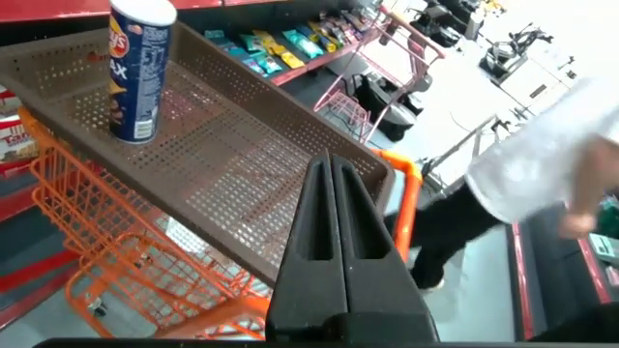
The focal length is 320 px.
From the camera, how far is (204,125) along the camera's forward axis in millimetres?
536

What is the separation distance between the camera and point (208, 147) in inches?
19.91

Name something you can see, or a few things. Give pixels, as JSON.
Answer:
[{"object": "person", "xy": [542, 184]}]
